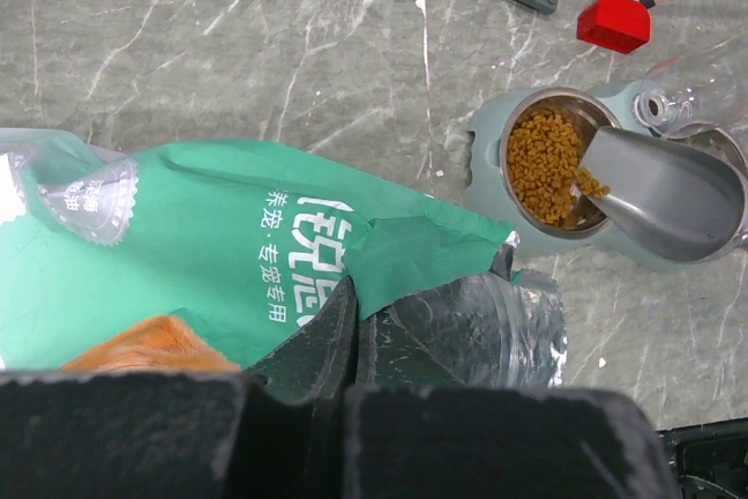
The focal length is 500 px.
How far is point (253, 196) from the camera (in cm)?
18.2
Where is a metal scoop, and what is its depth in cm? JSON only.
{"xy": [678, 201], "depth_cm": 37.7}
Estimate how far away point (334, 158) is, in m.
0.427
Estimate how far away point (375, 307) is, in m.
0.116
